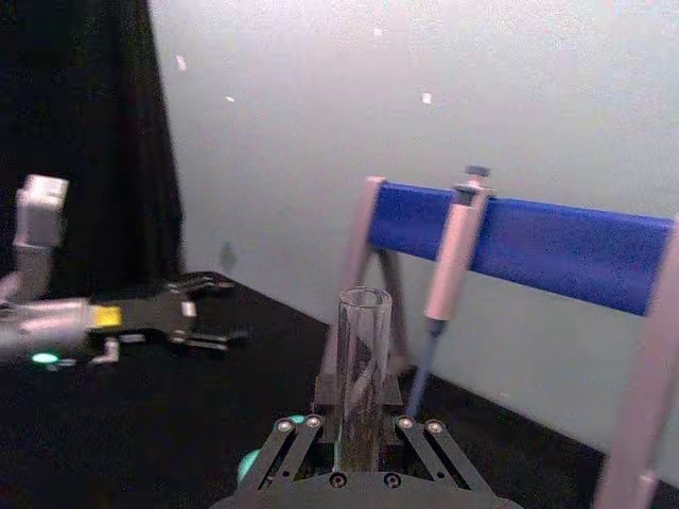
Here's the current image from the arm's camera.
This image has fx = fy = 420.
Calculate the distance from the test tube at (363, 370) to the point at (296, 283).
approx. 0.651 meters
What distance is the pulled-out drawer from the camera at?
I can't spot any pulled-out drawer.
which of the point at (188, 451) and the point at (246, 226) does the camera see from farther away
the point at (246, 226)
Estimate how far the point at (553, 36) lies from the point at (159, 217) in the physical scene.
approx. 0.906 meters
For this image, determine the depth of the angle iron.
I can't answer that: there isn't an angle iron in the photo.
